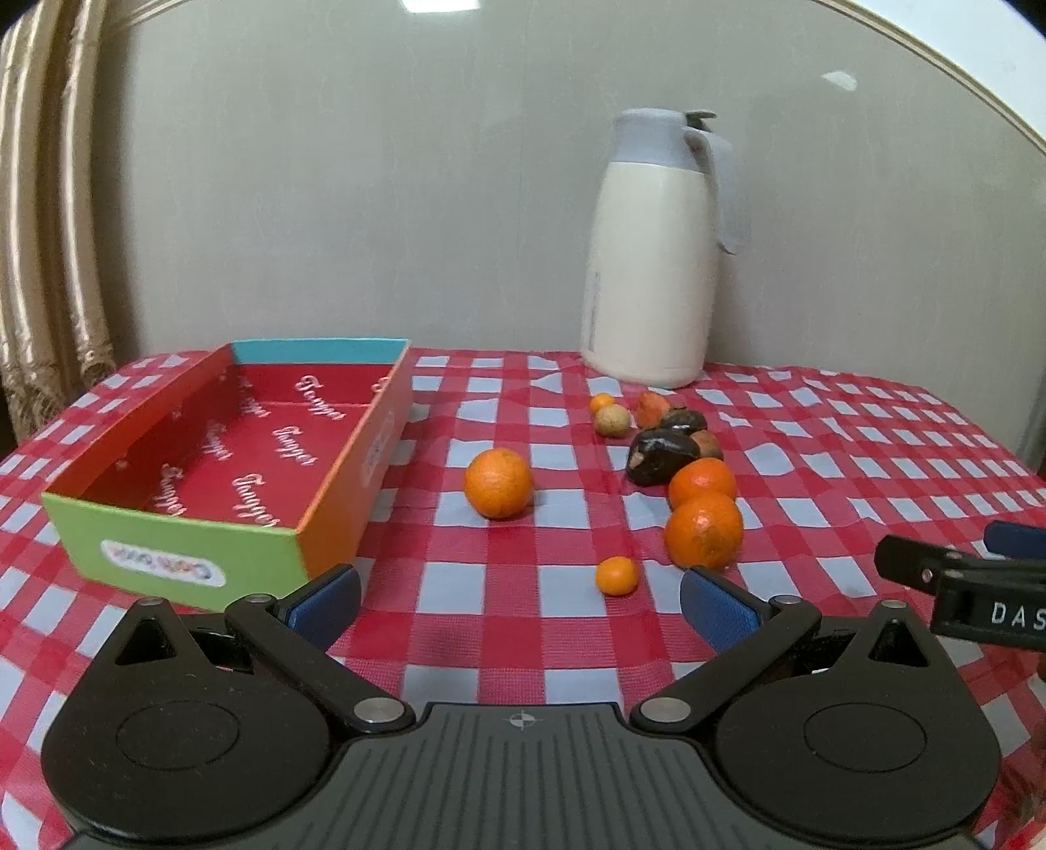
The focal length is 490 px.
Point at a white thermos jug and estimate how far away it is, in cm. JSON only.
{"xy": [654, 261], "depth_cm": 39.7}
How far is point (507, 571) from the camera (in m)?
0.24
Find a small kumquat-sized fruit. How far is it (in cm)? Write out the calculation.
Position in the image: (616, 576)
Endpoints: (595, 576), (641, 576)
Span in the image = 641 - 595 = 46 px
True span ≈ 2.2 cm
Depth = focal length · true span / span in the image = 490 · 2.2 / 46 = 23.4 cm
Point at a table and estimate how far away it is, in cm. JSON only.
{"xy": [849, 458], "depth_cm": 35.4}
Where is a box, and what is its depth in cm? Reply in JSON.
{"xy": [223, 458], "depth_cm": 30.6}
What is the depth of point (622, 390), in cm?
44.3
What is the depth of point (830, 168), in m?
0.46
